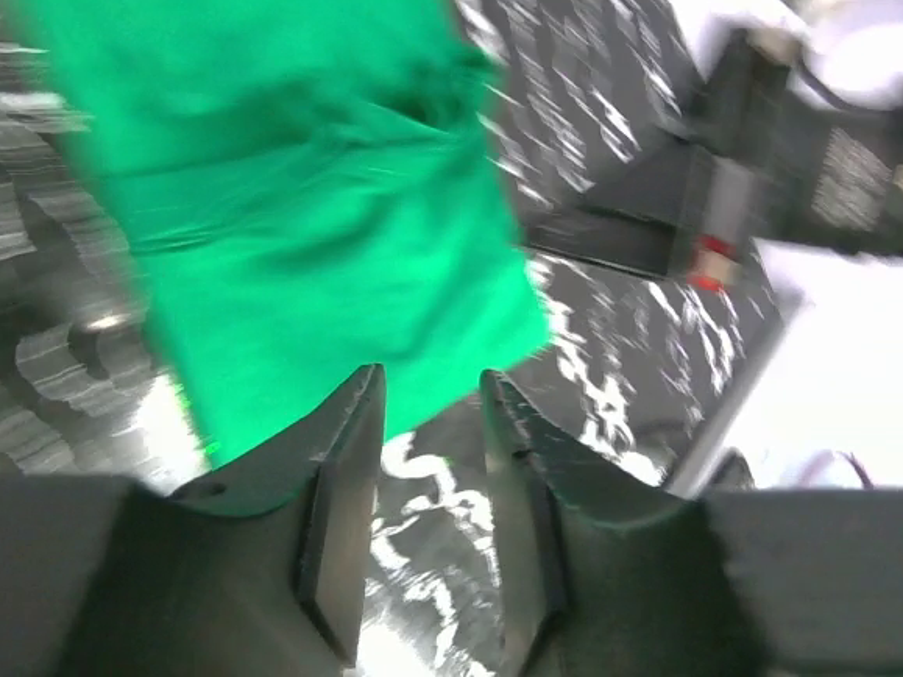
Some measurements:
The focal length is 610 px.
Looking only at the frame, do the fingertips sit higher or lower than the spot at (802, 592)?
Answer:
The fingertips are higher in the frame.
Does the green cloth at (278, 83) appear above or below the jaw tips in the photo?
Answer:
In the photo, the green cloth at (278, 83) is above the jaw tips.
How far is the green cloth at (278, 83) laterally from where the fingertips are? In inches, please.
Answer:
3.0in left, more or less.
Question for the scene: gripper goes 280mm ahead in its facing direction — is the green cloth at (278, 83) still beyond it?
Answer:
no
